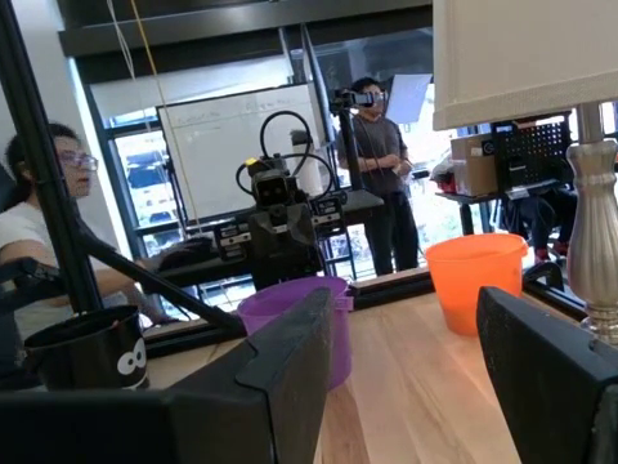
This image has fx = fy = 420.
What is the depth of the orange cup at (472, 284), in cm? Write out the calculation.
True span ≈ 12.2 cm
Opposite edges: (438, 295), (522, 270)
Span in the image = √((522 − 438)² + (295 − 270)²) = 88 px
Depth = focal length × true span ÷ span in the image = 420 × 12.2 ÷ 88 = 58.2 cm
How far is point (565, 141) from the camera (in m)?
2.475
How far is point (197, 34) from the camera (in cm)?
334.7
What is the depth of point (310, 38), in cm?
353.6
